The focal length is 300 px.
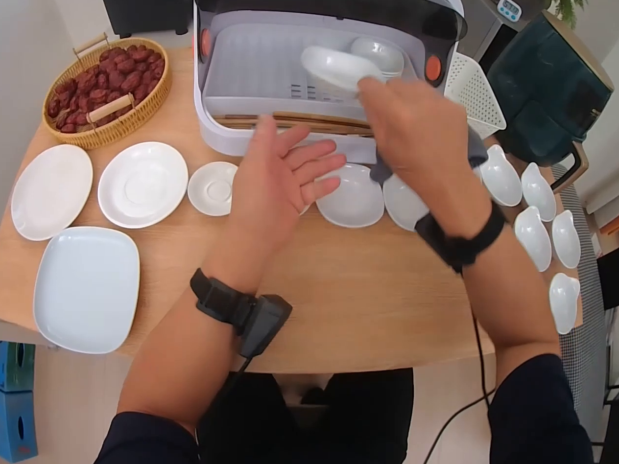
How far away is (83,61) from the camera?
0.425 meters

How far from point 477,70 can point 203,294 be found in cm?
65.3

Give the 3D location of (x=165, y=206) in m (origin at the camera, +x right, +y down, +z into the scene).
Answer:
(-0.194, -0.034, 0.372)

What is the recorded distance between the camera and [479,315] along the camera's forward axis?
0.301 metres

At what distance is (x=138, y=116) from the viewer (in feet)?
1.342

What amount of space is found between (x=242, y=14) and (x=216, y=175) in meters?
0.343

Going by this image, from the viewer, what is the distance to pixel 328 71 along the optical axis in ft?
1.040

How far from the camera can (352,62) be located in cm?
31.7

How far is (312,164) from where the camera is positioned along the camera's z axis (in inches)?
13.60

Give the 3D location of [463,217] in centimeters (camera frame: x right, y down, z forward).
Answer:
(14.6, -1.3, 25.7)

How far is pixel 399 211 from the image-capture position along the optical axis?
41.5 cm

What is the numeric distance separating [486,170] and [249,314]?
47.7cm

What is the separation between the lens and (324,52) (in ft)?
1.019

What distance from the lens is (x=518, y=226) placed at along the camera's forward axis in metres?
0.441

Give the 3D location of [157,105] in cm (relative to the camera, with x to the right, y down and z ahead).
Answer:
(-25.6, -21.9, 43.7)

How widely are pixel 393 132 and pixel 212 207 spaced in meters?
0.253

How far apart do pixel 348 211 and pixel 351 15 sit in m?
0.363
